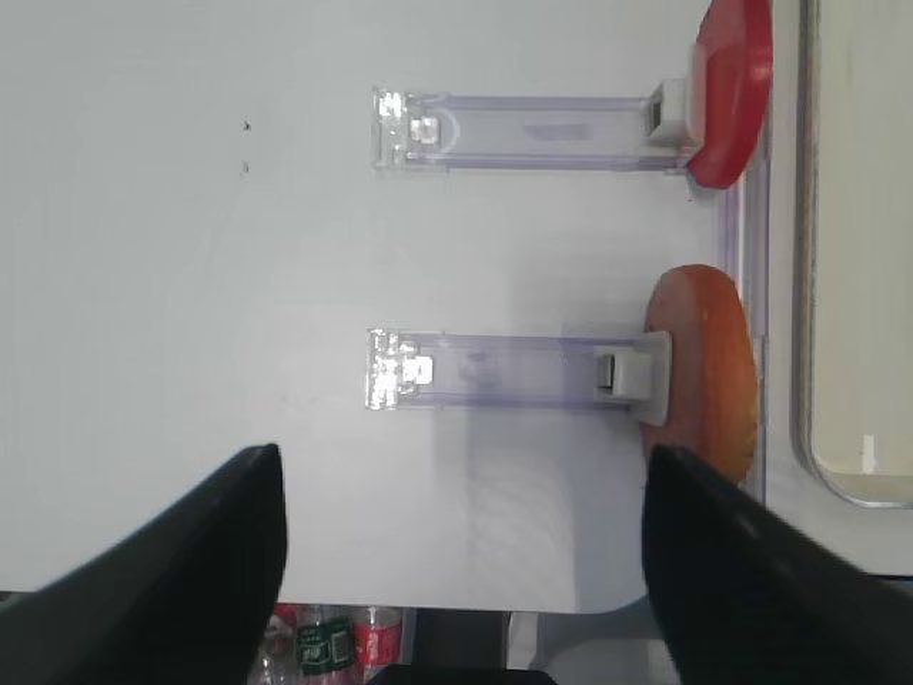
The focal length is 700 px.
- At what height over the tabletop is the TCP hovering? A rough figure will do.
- approximately 213 mm
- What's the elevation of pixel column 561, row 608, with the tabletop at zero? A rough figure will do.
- approximately 0 mm
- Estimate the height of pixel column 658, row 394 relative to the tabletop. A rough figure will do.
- approximately 53 mm
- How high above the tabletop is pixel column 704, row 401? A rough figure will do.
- approximately 93 mm
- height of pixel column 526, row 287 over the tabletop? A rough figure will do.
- approximately 0 mm
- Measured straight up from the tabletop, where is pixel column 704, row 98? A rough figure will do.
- approximately 47 mm
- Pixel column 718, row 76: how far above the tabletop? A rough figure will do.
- approximately 58 mm
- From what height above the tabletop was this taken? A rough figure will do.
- approximately 335 mm
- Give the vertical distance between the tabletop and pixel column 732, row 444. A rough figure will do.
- approximately 95 mm
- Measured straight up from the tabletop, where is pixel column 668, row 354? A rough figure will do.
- approximately 59 mm
